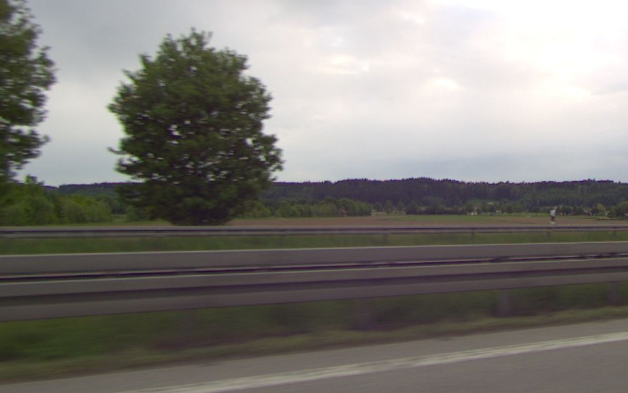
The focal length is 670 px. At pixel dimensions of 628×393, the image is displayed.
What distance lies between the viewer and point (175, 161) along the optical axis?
2673 centimetres

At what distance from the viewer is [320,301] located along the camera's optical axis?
8065 millimetres

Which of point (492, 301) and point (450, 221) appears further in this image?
point (450, 221)

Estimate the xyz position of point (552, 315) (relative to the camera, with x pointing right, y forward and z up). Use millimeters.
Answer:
(2927, 7891, -1409)

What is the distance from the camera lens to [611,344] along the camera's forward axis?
6465mm

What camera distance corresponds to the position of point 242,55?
28.4m

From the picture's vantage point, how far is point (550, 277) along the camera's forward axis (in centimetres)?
822

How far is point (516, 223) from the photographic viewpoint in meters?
27.1

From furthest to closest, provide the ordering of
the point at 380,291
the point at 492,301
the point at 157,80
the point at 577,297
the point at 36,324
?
1. the point at 157,80
2. the point at 577,297
3. the point at 492,301
4. the point at 380,291
5. the point at 36,324

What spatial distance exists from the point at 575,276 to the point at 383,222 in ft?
62.1

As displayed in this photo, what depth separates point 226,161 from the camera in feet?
87.8

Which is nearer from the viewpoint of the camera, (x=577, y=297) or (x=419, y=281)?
(x=419, y=281)

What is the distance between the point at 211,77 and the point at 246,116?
6.85 ft

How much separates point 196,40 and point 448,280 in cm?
2330

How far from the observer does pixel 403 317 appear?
7973mm

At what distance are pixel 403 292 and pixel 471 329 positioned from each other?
86 centimetres

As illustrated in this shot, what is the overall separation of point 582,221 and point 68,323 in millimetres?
25902

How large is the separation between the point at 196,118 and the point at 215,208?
12.0ft

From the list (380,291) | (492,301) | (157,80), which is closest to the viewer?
(380,291)

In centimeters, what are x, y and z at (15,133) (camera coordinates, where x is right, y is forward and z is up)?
(-1073, 2667, 222)

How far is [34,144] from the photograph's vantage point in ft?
90.5

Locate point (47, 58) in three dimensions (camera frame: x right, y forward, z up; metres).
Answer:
(-9.90, 27.41, 5.01)

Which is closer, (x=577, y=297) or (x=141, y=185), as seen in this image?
(x=577, y=297)
